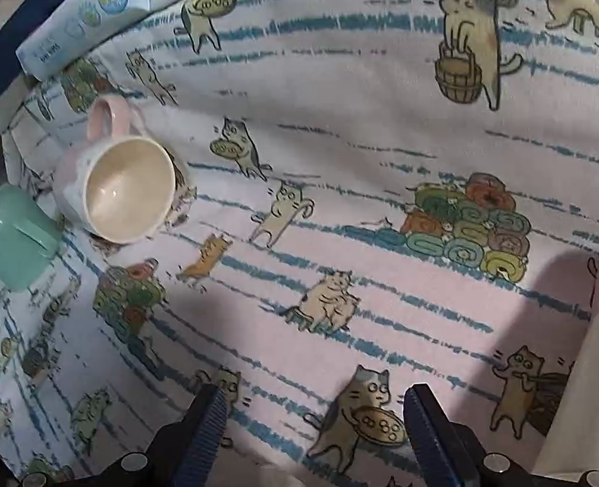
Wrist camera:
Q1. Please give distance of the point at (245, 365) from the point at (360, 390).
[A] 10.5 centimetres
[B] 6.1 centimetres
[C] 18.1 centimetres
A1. B

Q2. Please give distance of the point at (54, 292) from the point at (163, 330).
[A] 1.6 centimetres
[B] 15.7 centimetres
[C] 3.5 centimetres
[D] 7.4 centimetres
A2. B

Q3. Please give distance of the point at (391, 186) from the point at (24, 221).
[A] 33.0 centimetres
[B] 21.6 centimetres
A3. A

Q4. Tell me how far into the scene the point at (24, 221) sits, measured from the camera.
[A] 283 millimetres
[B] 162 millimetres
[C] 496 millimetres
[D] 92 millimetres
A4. A

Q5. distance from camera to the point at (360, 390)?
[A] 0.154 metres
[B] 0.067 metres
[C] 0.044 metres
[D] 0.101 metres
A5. A

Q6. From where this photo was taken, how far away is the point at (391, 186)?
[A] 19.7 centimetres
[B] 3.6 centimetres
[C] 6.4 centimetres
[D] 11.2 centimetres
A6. A

